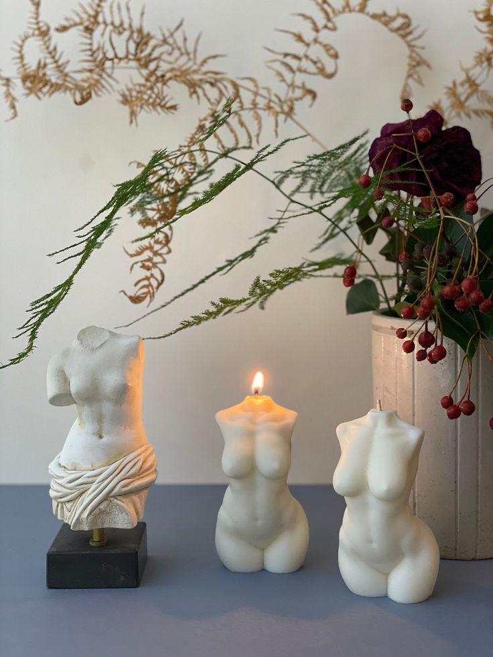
the dark red flower aperture needed (cm) = 6.2
the white female torso statue near column 100, row 430 max extent (cm) = 10.8
length estimate for the black square statue base (cm) = 5.6
longest side of the statue's draped fabric (cm) = 5.8
